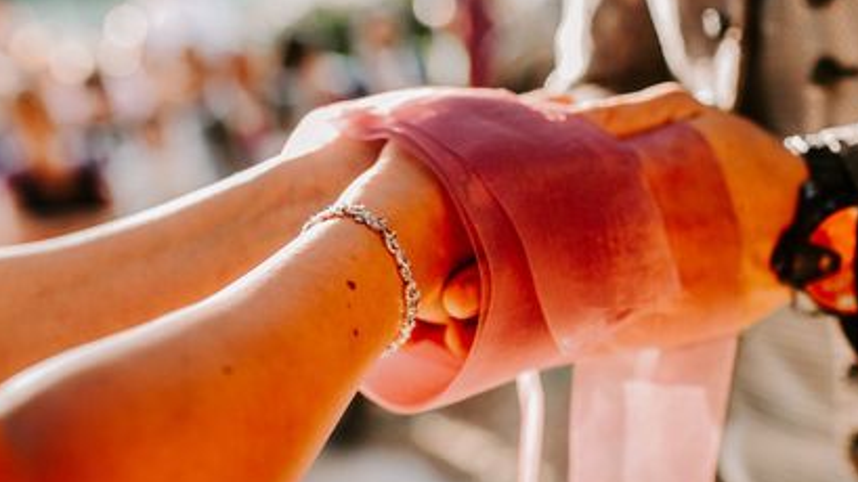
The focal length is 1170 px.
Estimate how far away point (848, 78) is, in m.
0.715
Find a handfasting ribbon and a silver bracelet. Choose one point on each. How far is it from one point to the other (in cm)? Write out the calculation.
Handfasting ribbon: at (577, 309), depth: about 55.2 cm
Silver bracelet: at (395, 254), depth: about 49.6 cm
Gap in the image plane: about 8.6 cm
Depth gap = 55.2 - 49.6 = 5.6 cm
Total distance = sqrt(gap in the image plane^2 + depth gap^2) = sqrt(8.6^2 + 5.6^2) = 10.3 cm
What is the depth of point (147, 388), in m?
0.380
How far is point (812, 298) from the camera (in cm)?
61.4
